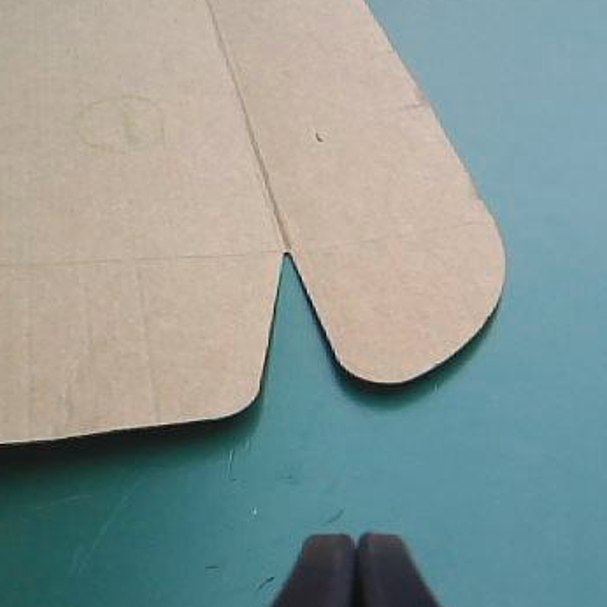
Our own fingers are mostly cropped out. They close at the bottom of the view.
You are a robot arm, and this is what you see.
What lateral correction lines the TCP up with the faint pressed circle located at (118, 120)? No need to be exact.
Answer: 12 cm left
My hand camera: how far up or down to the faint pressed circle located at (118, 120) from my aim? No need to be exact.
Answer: 3 cm up
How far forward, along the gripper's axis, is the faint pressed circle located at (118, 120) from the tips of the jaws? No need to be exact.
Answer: 36 cm
